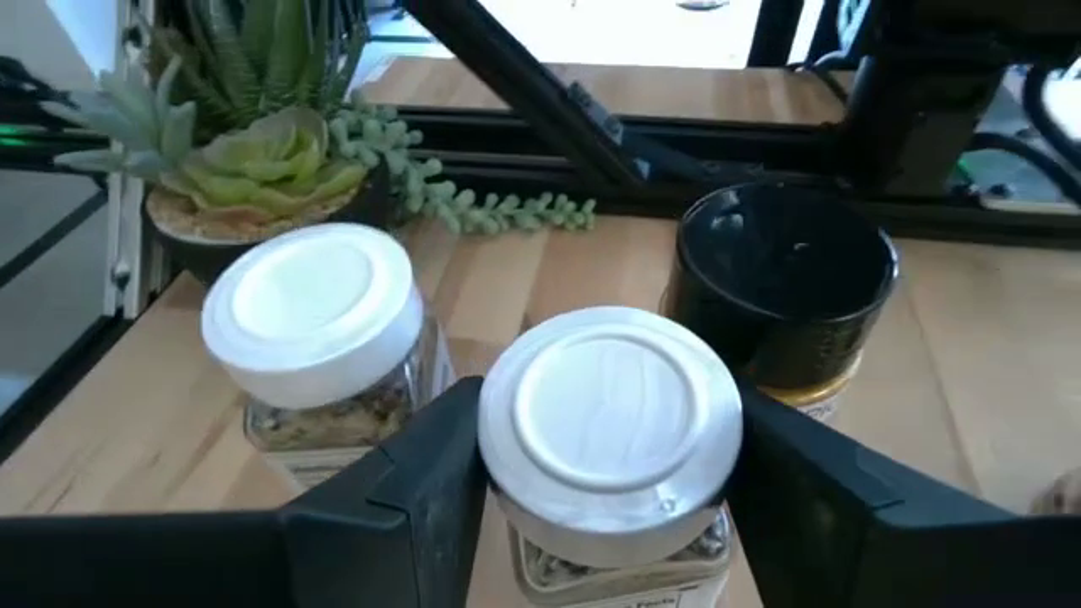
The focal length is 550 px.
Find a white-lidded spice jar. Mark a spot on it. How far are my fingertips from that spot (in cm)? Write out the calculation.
Where the fingertips would meet: pixel (602, 400), depth ~ 10.9 cm
White-lidded spice jar: pixel (610, 431), depth ~ 8.2 cm
Forward = object depth - fingertip depth = 8.2 - 10.9 = -2.7 cm
Right of the fingertips ~ -0.1 cm
Down from the fingertips ~ 0.0 cm
Distance = sqrt(forward**2 + right**2 + down**2) = sqrt((-2.7)**2 + (-0.1)**2 + 0.0**2) = 2.7 cm
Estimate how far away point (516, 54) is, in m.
0.247
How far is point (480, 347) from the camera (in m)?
0.241
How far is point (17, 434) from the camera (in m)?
0.220
